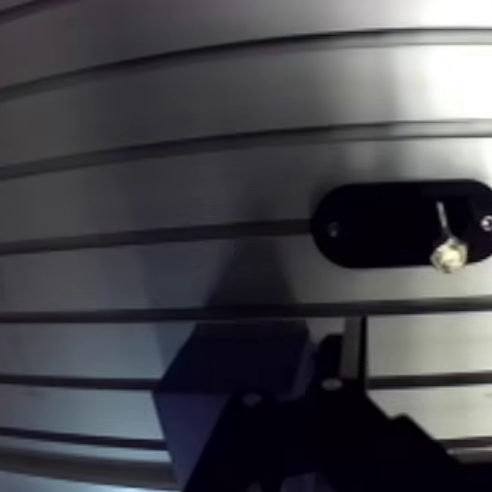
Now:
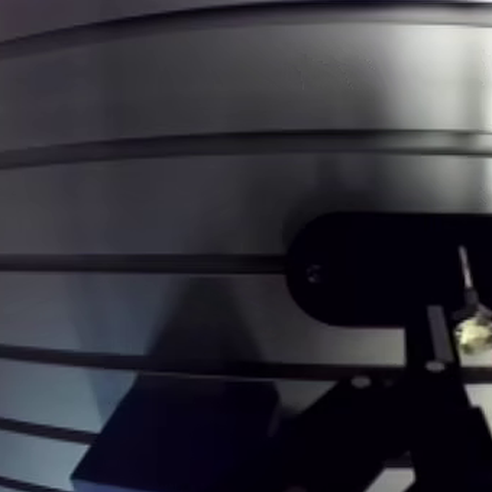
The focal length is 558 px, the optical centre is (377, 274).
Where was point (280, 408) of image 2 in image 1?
[309, 343]
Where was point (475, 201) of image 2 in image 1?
[447, 171]
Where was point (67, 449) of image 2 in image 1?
[134, 398]
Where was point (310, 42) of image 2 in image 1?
[321, 63]
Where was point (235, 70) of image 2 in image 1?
[267, 85]
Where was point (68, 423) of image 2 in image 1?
[134, 374]
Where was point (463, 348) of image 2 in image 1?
[441, 267]
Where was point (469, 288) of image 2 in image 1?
[444, 228]
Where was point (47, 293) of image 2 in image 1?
[119, 263]
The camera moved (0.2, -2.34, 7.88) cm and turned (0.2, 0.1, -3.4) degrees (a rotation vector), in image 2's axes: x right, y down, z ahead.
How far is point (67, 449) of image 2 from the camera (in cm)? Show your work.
Match in image 1: (134, 398)
Lens distortion: too large to triangulate
Depth: about 26.4 cm
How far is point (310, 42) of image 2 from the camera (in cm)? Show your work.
Match in image 1: (321, 63)
Lens distortion: too large to triangulate
Depth: about 19.1 cm
